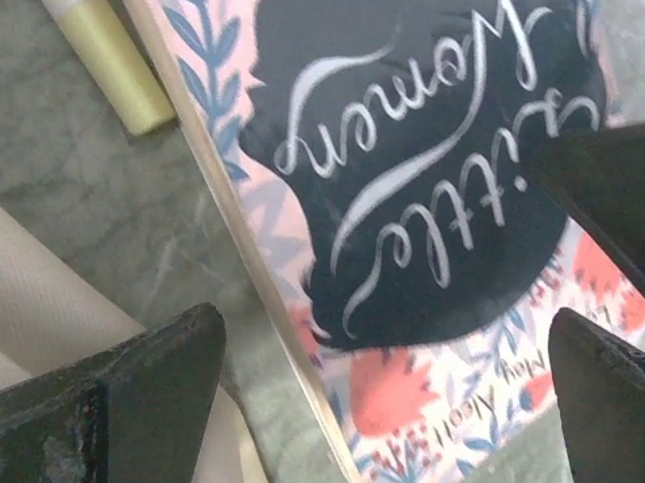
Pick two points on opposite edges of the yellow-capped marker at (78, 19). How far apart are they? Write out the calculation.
Real size ≈ 1.3 cm
Opposite edges: (60, 32), (107, 0)
Size in the image = √((107 - 60)² + (32 - 0)²) = 57 px
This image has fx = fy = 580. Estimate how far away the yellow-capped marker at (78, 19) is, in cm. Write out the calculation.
Depth = focal length · real size / size in the image = 580 · 1.3 / 57 = 13.2 cm
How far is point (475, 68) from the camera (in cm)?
15.3
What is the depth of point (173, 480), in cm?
11.8
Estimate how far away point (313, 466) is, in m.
0.184
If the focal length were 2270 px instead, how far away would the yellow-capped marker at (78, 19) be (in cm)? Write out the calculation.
Depth = focal length · real size / size in the image = 2270 · 1.3 / 57 = 51.8 cm
